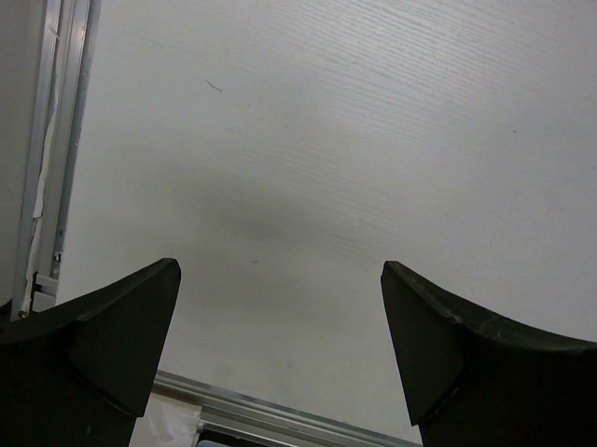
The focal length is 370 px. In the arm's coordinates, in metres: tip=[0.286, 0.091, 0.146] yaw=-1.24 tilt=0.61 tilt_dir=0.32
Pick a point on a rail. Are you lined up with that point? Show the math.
Rail: at (56, 140)
Spot straight below the gripper: (285, 199)
Offset right in the image ~ -0.178 m
Offset up in the image ~ 0.044 m
Image right, in the arm's axes = (cos(yaw), sin(yaw)) = (cos(-1.24), sin(-1.24)) = (0.325, -0.946)
Image up, in the arm's axes = (-sin(yaw), cos(yaw)) = (0.946, 0.325)
Move = offset right * image right + offset up * image up = -0.178 * (0.325, -0.946) + 0.044 * (0.946, 0.325) = (-0.016, 0.183) m
Goal = tip + move = (0.286, 0.091) + (-0.016, 0.183) = (0.270, 0.274) m
Distance to move = sqrt((-0.016)**2 + 0.183**2) = 0.184 m
Lined up (within 0.02 m)? 0.184 >= 0.02, so no
